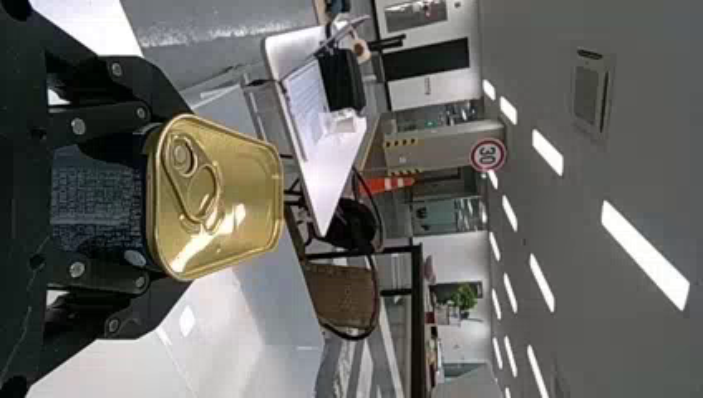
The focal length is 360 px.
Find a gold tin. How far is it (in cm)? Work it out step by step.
Location: (213, 169)
Edges: (213, 122), (216, 270)
Apparent span = √((216 - 213)² + (270 - 122)²) = 148 px
True span ≈ 6.0 cm
Depth = focal length · true span / apparent span = 360 · 6.0 / 148 = 14.6 cm
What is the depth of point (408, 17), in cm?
839.3
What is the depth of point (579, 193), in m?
4.07
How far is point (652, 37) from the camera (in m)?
2.64
